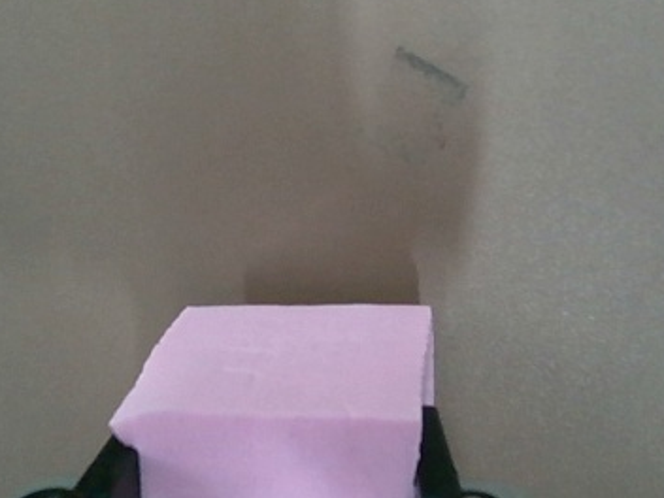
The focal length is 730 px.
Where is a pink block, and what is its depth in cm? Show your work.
Pixel: (270, 419)
Edges: (142, 471), (414, 471)
Size in pixels = 414 - 142 = 272 px
True size ~ 4.7 cm
Depth = focal length * true size / size in pixels = 730 * 4.7 / 272 = 12.6 cm
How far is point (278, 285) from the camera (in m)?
0.19
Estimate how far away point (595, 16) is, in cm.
17.2
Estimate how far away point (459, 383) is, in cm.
19.5
